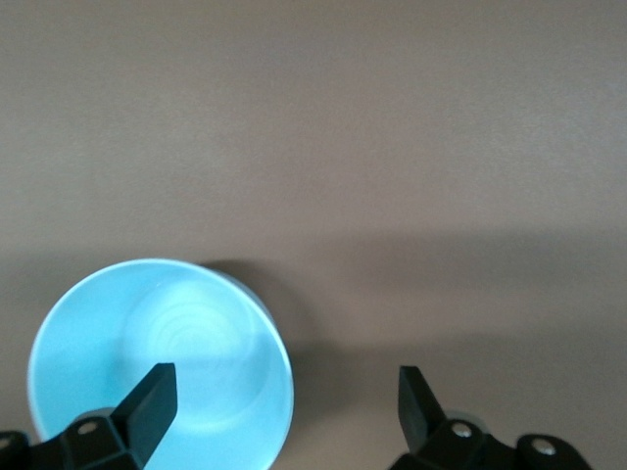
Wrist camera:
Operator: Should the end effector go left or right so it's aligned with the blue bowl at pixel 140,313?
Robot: Left!
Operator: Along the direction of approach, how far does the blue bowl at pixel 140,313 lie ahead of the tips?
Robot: 1.7 in in the pointing direction.
